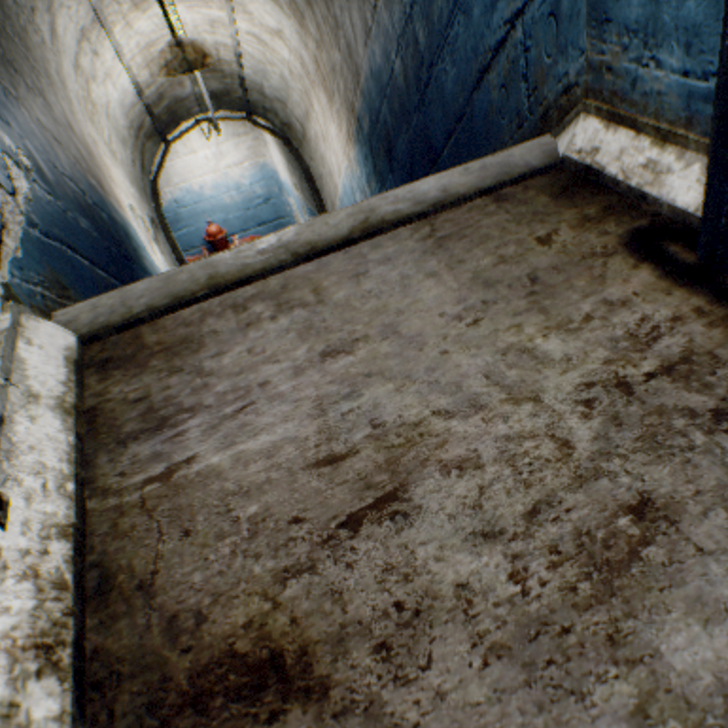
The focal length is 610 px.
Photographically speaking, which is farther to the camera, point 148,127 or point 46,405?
point 148,127

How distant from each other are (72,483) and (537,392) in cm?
92

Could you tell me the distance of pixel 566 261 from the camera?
1.49 meters

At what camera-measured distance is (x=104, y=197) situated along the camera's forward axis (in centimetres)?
415

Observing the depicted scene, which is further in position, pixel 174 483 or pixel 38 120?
pixel 38 120

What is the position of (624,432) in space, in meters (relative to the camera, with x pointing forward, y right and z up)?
(1.00, 0.46, -0.12)

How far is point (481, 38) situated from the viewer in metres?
2.37

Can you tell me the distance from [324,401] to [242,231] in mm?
9764

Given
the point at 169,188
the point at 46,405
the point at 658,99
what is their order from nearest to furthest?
the point at 46,405 < the point at 658,99 < the point at 169,188

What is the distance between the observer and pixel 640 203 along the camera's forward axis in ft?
5.36

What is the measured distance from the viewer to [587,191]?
5.79ft

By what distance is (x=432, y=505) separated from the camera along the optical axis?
999mm

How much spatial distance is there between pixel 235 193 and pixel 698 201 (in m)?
9.56

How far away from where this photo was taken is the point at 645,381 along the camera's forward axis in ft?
3.57

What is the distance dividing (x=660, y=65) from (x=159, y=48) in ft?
15.2

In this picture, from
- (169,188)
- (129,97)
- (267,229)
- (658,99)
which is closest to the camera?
(658,99)

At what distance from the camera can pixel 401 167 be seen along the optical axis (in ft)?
12.9

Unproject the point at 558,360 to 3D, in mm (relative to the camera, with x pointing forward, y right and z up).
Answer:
(1206, 404, 5)

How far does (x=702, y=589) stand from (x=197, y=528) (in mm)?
840

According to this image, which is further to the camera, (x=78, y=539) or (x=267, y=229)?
(x=267, y=229)

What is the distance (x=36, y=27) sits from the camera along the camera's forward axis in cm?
396

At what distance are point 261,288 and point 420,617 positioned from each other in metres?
1.16

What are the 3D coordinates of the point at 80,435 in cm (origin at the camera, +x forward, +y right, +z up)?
(141, -60, -17)
